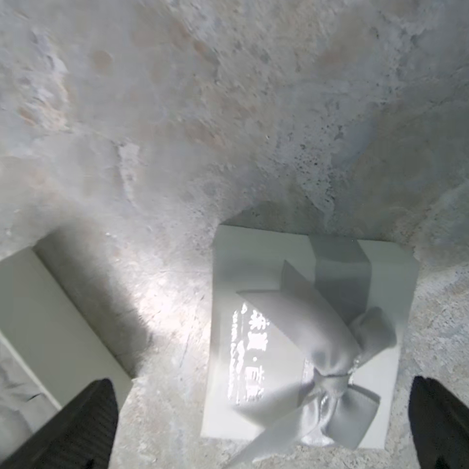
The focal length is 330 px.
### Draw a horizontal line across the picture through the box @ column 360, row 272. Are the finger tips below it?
Yes.

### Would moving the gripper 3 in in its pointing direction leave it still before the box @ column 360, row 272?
No.

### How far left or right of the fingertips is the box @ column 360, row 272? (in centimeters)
Right by 3.6 cm.

